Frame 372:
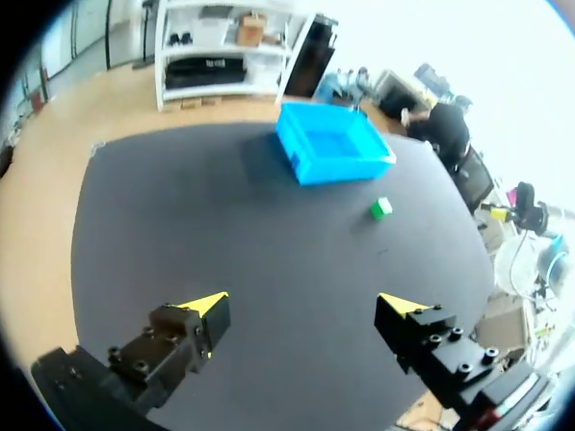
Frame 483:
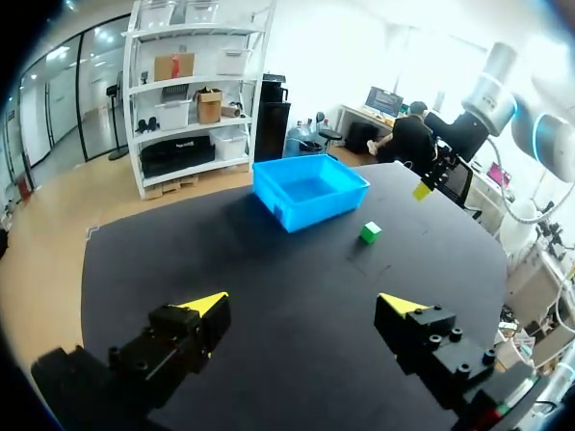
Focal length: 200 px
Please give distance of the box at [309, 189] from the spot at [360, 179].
13.1 cm.
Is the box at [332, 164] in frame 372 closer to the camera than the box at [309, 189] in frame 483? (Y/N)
Y.
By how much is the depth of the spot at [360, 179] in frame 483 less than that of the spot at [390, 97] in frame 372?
176.5 cm.
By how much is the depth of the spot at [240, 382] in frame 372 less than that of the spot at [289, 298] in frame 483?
9.7 cm.
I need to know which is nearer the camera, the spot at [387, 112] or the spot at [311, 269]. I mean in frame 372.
The spot at [311, 269].
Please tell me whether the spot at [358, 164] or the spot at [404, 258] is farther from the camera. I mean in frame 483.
The spot at [358, 164].
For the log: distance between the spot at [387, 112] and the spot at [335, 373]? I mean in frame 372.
300.3 cm.
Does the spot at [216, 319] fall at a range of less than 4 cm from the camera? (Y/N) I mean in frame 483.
N.
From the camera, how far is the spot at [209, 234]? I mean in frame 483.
35.7 cm.
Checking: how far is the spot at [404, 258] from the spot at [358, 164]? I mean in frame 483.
237.7 cm.
